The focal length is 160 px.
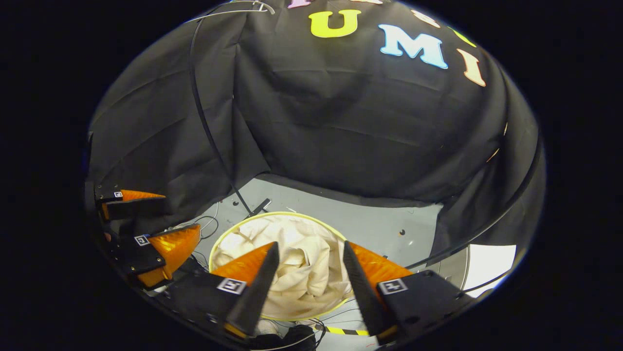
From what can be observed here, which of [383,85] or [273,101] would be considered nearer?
[383,85]

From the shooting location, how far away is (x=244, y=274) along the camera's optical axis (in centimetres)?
9.0

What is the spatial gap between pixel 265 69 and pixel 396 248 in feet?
4.27

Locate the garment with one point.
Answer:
(306, 265)

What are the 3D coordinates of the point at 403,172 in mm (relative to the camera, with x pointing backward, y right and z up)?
(-797, 530, 42)

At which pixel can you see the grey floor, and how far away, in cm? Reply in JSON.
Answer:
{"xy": [379, 219], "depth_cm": 87.0}

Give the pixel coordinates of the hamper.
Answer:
[272,217]

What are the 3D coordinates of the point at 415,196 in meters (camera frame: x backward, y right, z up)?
(-0.891, 0.705, -0.136)

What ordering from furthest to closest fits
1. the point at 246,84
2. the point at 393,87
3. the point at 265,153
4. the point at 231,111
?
the point at 265,153, the point at 231,111, the point at 246,84, the point at 393,87

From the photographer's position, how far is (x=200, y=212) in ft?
3.22

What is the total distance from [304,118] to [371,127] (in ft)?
1.11

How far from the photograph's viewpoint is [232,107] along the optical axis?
793 mm

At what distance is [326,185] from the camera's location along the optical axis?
106.7 centimetres

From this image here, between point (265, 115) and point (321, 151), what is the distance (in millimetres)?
403

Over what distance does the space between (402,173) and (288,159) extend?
717 mm

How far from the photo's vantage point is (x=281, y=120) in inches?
30.87

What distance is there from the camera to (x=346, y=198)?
1.00 metres

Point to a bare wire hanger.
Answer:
[238,7]

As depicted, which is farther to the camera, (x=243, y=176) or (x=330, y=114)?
(x=243, y=176)

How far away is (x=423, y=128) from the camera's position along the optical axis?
0.57 meters

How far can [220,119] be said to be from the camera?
78.0 cm
